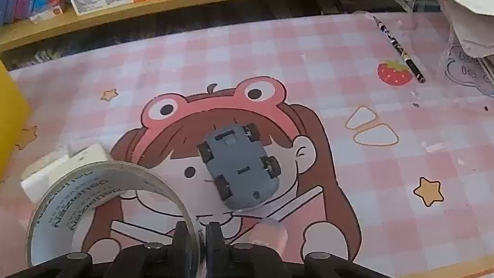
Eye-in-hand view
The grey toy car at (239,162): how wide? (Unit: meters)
0.041 m
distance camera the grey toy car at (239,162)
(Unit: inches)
9.0 in
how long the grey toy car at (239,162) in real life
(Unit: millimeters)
60 mm
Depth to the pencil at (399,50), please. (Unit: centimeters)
32.2 cm
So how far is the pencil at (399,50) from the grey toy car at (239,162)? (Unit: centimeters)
24.1 cm
